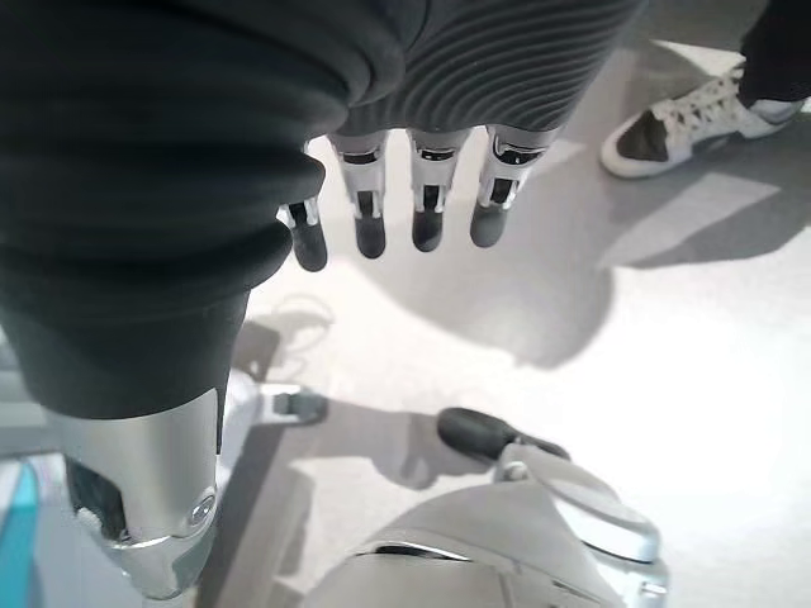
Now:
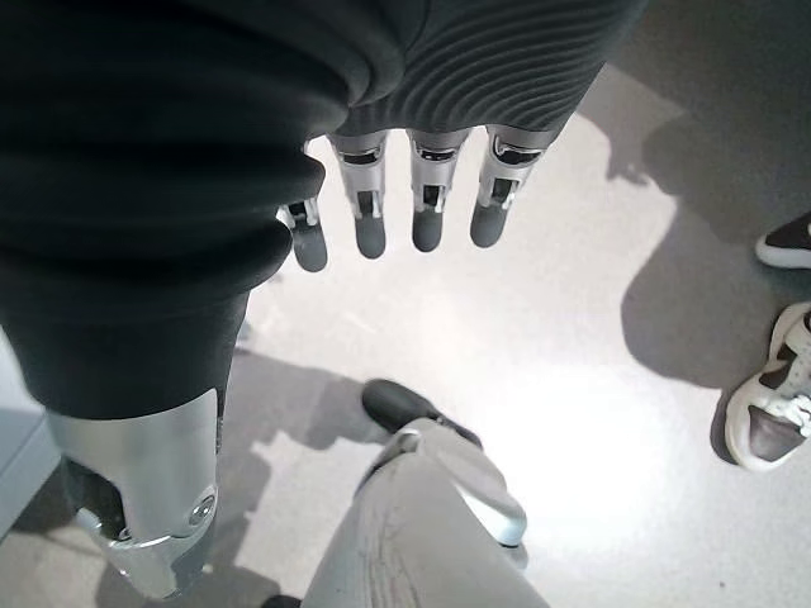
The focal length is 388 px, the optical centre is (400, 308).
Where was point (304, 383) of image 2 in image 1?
[383, 428]
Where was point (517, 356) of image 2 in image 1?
[579, 353]
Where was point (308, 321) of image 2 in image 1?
[371, 370]
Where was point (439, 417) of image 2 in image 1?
[517, 436]
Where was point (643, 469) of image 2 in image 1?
[750, 438]
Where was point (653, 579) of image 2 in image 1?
[795, 552]
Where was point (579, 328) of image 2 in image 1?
[636, 309]
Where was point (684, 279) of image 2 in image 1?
[735, 228]
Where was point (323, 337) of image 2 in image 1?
[388, 382]
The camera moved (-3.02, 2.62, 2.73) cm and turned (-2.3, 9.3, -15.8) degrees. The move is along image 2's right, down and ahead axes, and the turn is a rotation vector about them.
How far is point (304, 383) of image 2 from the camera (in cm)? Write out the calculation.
Match in image 1: (383, 428)
Lens distortion: small
Corrected for the turn = (383, 428) rotated by (2.3, -9.3, 15.8) degrees = (289, 396)
Disparity in x = 289 - 304 = -15 px
Pixels from centre = 289 - 400 = -111 px
Depth = (focal length * move right - pixels from centre * move ahead) / disparity = (388 * (-3.02) - (-111) * 2.73) / (-15) = (-1171.76 - (-303.03)) / (-15) = -868.73 / (-15) = 57.9 cm
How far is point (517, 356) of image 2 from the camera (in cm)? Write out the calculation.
Match in image 1: (579, 353)
Lens distortion: small
Corrected for the turn = (579, 353) rotated by (2.3, -9.3, 15.8) degrees = (492, 371)
Disparity in x = 492 - 517 = -25 px
Pixels from centre = 492 - 400 = 92 px
Depth = (focal length * move right - pixels from centre * move ahead) / disparity = (388 * (-3.02) - 92 * 2.73) / (-25) = (-1171.76 - 251.16) / (-25) = -1422.92 / (-25) = 56.9 cm
